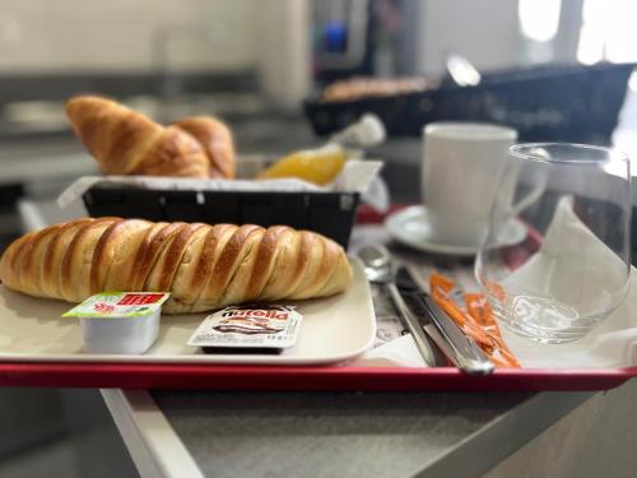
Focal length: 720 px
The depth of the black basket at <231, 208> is 19.6 inches.
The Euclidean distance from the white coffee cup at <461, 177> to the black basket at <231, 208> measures 7.1 inches.
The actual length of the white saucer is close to 4.5 inches.
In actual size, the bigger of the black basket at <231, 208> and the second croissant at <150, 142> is the black basket.
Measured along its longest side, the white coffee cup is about 3.8 inches.
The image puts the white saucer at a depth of 22.9 inches.
